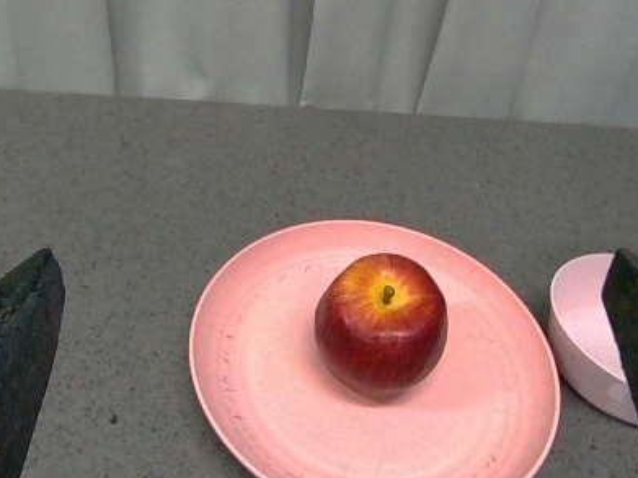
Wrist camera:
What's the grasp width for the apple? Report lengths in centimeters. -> 8.3 cm
